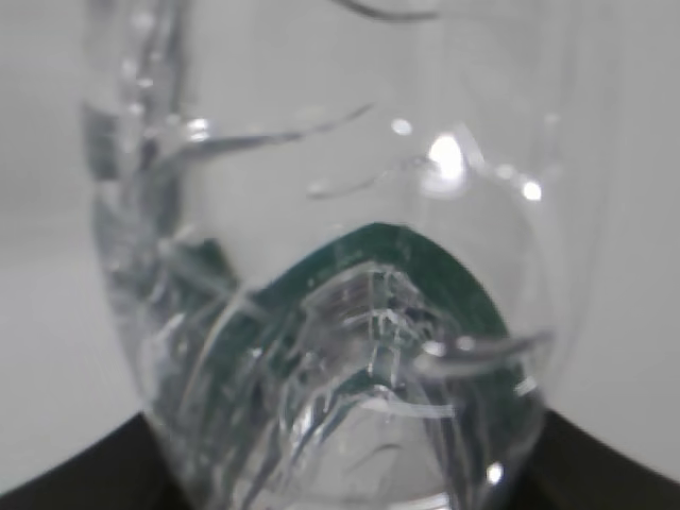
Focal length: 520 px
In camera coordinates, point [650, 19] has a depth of 0.39 m.
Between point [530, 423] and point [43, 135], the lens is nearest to point [530, 423].
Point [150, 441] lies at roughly 0.07 m from the camera.
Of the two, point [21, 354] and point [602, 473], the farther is point [21, 354].
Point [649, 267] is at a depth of 0.40 m.
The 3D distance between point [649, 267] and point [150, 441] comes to 0.42 m.
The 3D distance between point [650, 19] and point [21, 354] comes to 0.47 m.
